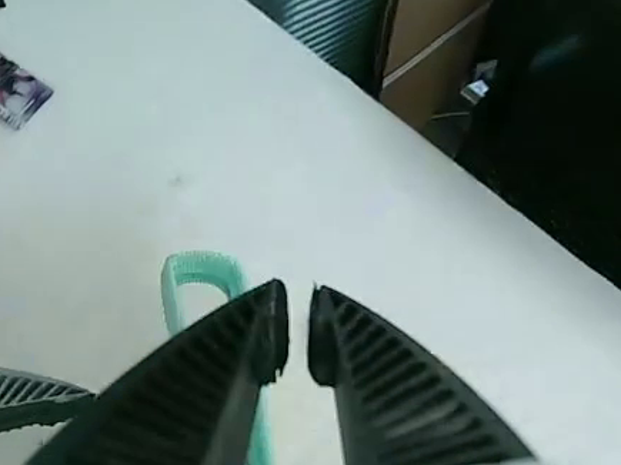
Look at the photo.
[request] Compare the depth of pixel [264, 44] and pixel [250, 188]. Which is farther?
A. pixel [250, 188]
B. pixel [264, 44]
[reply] B
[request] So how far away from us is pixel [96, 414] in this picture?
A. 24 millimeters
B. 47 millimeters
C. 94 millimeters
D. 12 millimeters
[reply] C
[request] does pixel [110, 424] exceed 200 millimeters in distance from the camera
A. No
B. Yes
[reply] A
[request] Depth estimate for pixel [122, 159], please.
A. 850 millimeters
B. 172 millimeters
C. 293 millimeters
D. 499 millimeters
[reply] D
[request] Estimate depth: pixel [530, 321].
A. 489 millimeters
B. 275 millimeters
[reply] A
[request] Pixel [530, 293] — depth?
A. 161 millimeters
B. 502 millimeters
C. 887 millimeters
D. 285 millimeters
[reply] B
